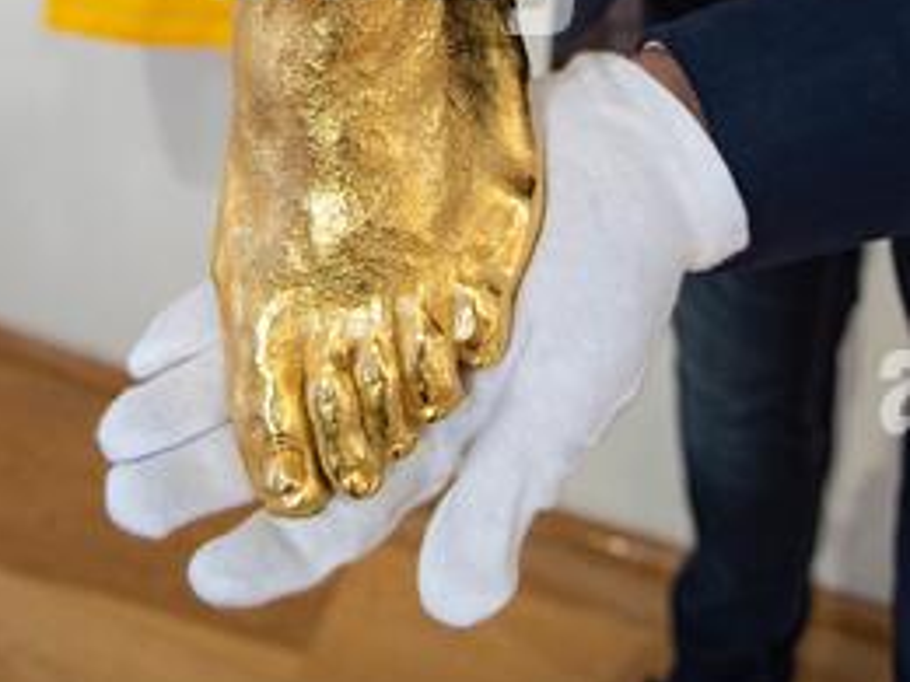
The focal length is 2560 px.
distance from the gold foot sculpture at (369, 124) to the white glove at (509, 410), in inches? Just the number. 4.0
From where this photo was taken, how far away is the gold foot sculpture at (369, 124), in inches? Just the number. 31.5
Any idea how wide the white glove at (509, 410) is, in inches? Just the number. 5.0
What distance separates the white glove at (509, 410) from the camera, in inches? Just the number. 31.6
